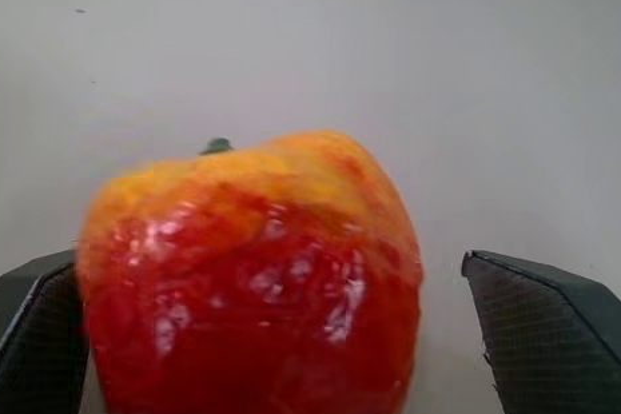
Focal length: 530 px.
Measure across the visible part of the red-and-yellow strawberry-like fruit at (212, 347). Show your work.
Actual size: about 4.5 cm
Opposite edges: (91, 347), (416, 347)
Size in the image = 416 - 91 = 325 px
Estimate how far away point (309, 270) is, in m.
0.07
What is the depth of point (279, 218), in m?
0.07
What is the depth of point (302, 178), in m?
0.07
